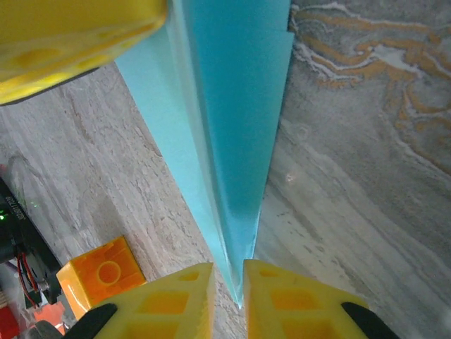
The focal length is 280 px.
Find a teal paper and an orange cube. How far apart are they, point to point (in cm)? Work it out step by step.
Teal paper: at (206, 78), depth ≈ 8.0 cm
Orange cube: at (107, 271), depth ≈ 15.3 cm
Offset across the image ≈ 10.3 cm
Depth offset = 15.3 − 8.0 = 7.3 cm
Distance = √(offset across the image² + depth offset²) = √(10.3² + 7.3²) = 12.6 cm
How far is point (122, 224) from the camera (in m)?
0.16
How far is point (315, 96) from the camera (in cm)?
7.3
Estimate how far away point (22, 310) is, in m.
0.48
